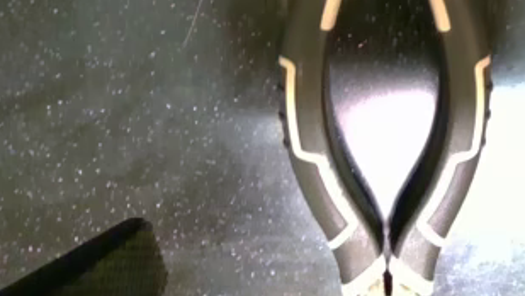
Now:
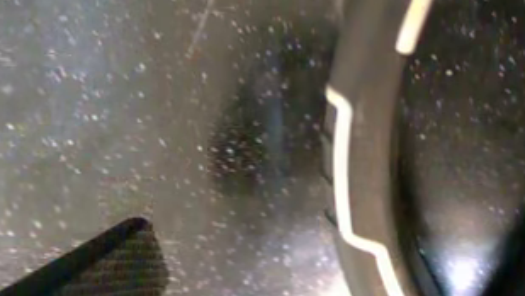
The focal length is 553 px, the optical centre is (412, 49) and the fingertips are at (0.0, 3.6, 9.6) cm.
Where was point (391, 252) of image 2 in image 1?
[328, 162]
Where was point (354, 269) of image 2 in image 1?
[304, 176]
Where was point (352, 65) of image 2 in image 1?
[294, 42]
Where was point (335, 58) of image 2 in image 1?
[284, 40]
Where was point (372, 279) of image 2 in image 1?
[316, 181]
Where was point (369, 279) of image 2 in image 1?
[314, 182]
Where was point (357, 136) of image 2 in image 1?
[300, 85]
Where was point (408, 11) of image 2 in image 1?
[326, 3]
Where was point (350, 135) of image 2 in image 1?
[296, 84]
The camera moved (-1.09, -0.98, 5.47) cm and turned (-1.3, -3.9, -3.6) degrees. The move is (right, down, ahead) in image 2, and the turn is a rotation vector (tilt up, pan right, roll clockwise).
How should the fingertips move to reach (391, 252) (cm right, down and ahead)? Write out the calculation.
Match in image 1: (328, 162)
Lens distortion: small
Corrected for the turn = (328, 162) rotated by (1.3, 3.9, 3.6) degrees = (360, 144)
Shift in y = 144 - 252 = -108 px
Pixels from centre = 144 - 49 = 95 px
Depth = (focal length * move down - pixels from centre * move ahead) / shift = (553 * (-0.98) - 95 * 5.47) / (-108) = (-541.94 - 519.65) / (-108) = -1061.59 / (-108) = 9.8 cm
Right of the camera = (x - centre x) * depth / focal length = (391 - 412) * 9.8 / 553 = -0.4 cm
Down from the camera = (y - centre y) * depth / focal length = (252 - 49) * 9.8 / 553 = 3.6 cm
Offset = (right, down, depth) - fingertips = (-0.4, 3.6, 9.8) - (0.0, 3.6, 9.6) = (-0.4, 0.0, 0.2) cm
Between the fingers? yes
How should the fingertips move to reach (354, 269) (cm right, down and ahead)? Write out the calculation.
Match in image 1: (304, 176)
Lens distortion: small
Corrected for the turn = (304, 176) rotated by (1.3, 3.9, 3.6) degrees = (336, 156)
Shift in y = 156 - 269 = -113 px
Pixels from centre = 156 - 49 = 107 px
Depth = (focal length * move down - pixels from centre * move ahead) / shift = (553 * (-0.98) - 107 * 5.47) / (-113) = (-541.94 - 585.29) / (-113) = -1127.23 / (-113) = 10.0 cm
Right of the camera = (x - centre x) * depth / focal length = (354 - 412) * 10.0 / 553 = -1.0 cm
Down from the camera = (y - centre y) * depth / focal length = (269 - 49) * 10.0 / 553 = 4.0 cm
Offset = (right, down, depth) - fingertips = (-1.0, 4.0, 10.0) - (0.0, 3.6, 9.6) = (-1.0, 0.4, 0.4) cm
Between the fingers? yes
